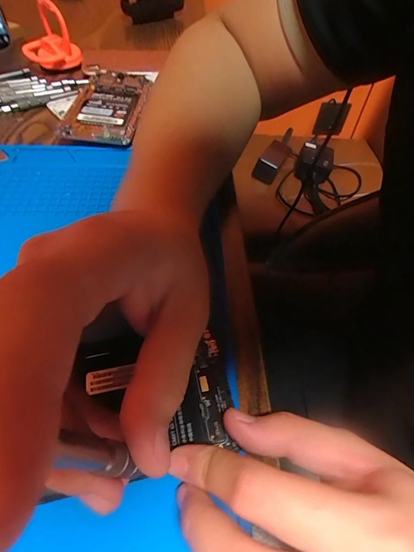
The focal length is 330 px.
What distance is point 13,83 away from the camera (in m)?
0.390

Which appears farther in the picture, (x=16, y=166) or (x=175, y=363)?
(x=16, y=166)

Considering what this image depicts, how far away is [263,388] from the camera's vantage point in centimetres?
18.6

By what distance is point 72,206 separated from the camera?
271 millimetres

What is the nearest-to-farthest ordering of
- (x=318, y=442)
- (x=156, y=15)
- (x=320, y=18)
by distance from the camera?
(x=318, y=442) < (x=320, y=18) < (x=156, y=15)

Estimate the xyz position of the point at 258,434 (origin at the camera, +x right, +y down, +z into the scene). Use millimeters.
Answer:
(24, 72, 151)

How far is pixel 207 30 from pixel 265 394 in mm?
303

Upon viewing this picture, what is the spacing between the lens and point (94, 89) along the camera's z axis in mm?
368

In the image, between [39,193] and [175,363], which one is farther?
[39,193]

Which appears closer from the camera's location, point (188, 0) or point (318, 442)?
point (318, 442)

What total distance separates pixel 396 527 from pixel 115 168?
300mm

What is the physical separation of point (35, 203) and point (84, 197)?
38 millimetres

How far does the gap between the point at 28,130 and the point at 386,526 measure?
1.350 feet

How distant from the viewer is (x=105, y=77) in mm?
387

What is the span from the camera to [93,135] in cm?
31.6

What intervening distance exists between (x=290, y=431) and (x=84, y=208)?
22.0cm

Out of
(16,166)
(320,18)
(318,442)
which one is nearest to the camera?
(318,442)

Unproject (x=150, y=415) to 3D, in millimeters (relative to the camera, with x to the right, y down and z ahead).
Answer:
(-19, 48, 114)

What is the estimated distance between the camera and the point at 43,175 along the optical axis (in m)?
0.293

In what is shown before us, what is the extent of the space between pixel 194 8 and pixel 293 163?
40.2 cm

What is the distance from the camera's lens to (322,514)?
0.111m

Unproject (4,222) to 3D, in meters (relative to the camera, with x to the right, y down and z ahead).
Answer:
(-0.157, -0.041, 0.259)

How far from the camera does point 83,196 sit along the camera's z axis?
0.914 feet
